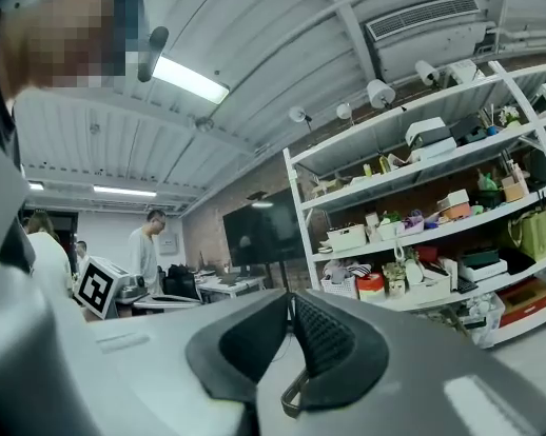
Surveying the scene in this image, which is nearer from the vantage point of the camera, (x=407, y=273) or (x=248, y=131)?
(x=407, y=273)

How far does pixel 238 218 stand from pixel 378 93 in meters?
1.862

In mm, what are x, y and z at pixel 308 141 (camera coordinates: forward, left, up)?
(1919, -449, 1004)

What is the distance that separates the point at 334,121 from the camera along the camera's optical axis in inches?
65.75

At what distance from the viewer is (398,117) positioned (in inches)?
30.61

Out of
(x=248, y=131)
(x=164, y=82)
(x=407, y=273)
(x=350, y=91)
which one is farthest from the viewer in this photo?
(x=248, y=131)

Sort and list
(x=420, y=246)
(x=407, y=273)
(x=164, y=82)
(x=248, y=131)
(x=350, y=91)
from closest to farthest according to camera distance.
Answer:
(x=407, y=273) → (x=420, y=246) → (x=164, y=82) → (x=350, y=91) → (x=248, y=131)

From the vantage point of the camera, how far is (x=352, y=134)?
3.204ft

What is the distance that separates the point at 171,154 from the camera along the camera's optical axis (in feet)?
7.570

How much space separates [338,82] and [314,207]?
1606mm

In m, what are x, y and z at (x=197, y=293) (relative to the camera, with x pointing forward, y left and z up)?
(2.340, 1.211, -1.194)

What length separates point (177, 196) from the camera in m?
3.917

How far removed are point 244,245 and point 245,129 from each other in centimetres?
163.4

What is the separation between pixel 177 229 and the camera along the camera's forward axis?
4632 mm

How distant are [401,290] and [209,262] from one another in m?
3.535

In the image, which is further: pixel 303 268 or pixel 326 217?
pixel 303 268

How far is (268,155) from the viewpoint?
228.2 centimetres

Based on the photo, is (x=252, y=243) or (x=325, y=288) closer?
(x=325, y=288)

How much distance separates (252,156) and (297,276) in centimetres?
190.1

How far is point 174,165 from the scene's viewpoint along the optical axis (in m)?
2.639

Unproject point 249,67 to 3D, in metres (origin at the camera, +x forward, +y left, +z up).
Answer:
(1.216, 0.277, 1.476)

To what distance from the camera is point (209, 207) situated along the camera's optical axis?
11.619 feet

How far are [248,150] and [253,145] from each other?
18.3 centimetres
